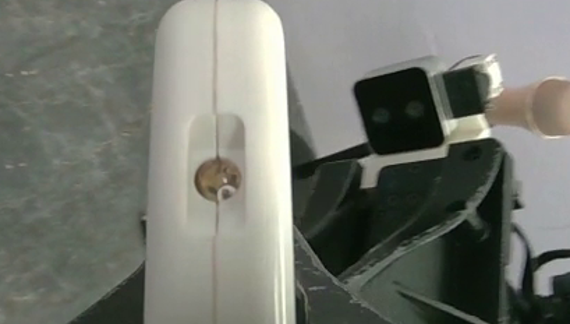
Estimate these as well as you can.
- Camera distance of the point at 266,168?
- 6.9 centimetres
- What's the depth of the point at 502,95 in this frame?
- 54.0 centimetres
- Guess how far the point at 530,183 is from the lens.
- 73.1 centimetres
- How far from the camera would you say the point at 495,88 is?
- 30.5 centimetres
